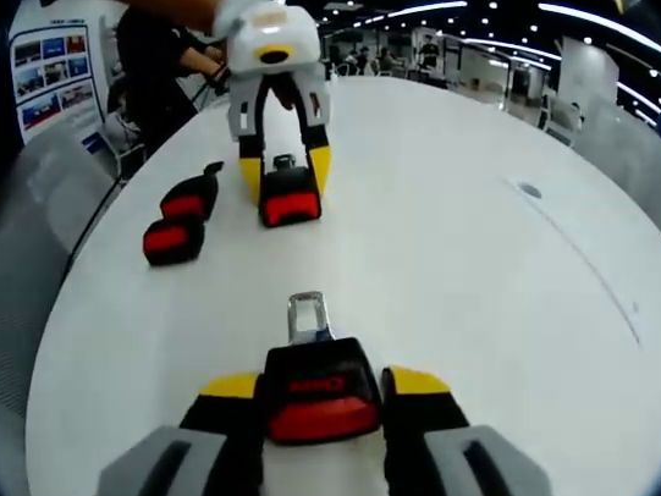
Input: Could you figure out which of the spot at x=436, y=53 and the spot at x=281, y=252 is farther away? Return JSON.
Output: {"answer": "spot at x=436, y=53"}
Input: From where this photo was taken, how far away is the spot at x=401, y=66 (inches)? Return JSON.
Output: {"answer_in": 181.8}
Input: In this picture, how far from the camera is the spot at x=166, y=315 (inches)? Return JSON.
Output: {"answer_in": 5.9}
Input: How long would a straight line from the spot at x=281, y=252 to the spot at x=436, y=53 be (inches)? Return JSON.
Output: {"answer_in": 253.3}
